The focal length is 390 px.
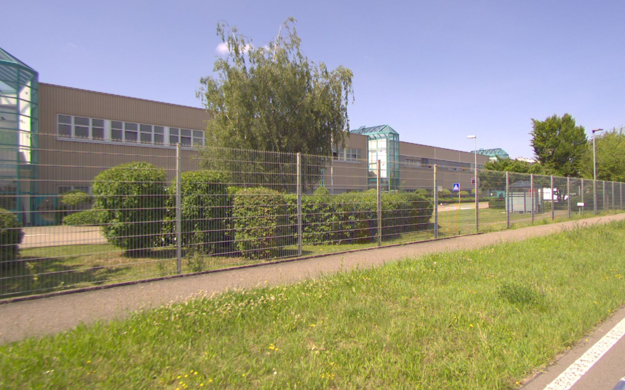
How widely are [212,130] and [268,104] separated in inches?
139

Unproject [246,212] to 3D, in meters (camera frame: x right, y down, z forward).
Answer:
(-1.51, 0.40, 8.97)

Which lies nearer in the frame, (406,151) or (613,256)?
(613,256)

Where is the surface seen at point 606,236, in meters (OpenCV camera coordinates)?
(8.20, 1.11, 10.70)

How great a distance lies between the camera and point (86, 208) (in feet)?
18.3

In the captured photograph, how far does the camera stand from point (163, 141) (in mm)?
36028

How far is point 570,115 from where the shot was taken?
43.1m

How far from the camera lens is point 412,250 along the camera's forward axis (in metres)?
8.81

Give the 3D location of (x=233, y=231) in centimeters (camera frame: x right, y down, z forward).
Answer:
(-185, 83, 918)

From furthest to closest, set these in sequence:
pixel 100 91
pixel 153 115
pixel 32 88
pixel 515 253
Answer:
pixel 153 115 → pixel 100 91 → pixel 32 88 → pixel 515 253

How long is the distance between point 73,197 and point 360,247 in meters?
7.42

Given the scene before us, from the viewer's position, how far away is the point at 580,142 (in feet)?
138

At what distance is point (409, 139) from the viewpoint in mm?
64345

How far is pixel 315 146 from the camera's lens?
22150 millimetres

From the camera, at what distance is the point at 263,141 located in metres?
18.3

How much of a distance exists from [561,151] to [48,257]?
46965 millimetres

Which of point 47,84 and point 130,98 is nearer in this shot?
point 47,84

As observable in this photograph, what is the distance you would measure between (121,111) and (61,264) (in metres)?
29.4

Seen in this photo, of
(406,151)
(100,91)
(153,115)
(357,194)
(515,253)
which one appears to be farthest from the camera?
(406,151)

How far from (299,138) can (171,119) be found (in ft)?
71.6

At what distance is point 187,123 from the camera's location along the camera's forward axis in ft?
123

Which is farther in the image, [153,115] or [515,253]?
[153,115]

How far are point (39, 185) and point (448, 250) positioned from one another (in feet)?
103
